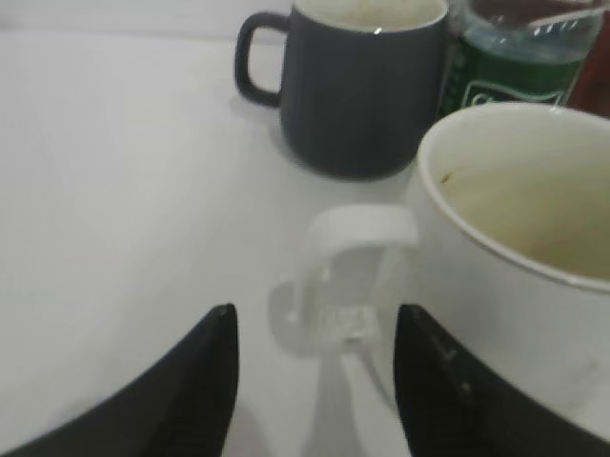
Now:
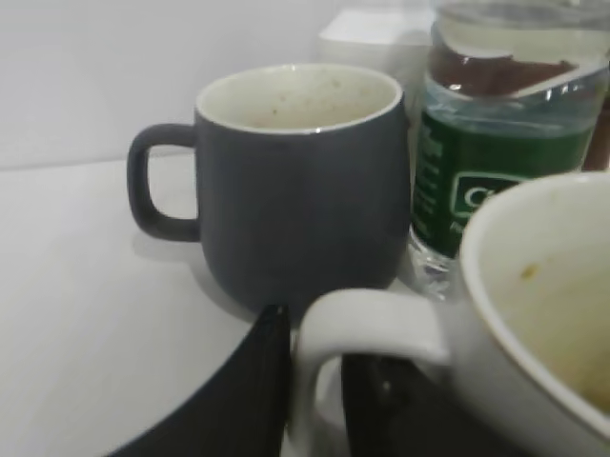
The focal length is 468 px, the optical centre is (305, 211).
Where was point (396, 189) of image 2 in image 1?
[427, 88]
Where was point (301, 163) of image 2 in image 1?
[359, 54]
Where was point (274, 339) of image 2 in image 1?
on the gripper
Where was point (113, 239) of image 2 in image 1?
[216, 99]
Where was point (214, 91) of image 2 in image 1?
out of view
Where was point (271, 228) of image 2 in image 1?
[330, 100]
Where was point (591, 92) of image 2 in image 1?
[584, 31]
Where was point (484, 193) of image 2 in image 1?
[485, 100]
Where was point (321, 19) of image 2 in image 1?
out of view
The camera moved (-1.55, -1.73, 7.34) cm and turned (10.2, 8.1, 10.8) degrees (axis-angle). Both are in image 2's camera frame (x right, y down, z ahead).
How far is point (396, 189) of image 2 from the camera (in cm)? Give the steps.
In image 1: (427, 88)
Lens distortion: small
With the camera's turn undone = (427, 88) rotated by (-10.2, -8.1, -10.8) degrees = (340, 162)
Disparity in x = 340 − 396 = -56 px
Pixels from centre = 340 − 305 = 35 px
Depth = (focal length × move right − pixels from centre × move ahead) ÷ disparity = (468 × (-1.55) − 35 × 7.34) ÷ (-56) = (-725.4 − 256.9) ÷ (-56) = -982.3 ÷ (-56) = 17.5 cm
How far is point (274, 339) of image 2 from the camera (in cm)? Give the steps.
In image 1: it moves with the camera, so can't triangulate
Depth by eye ≈ 9.7 cm
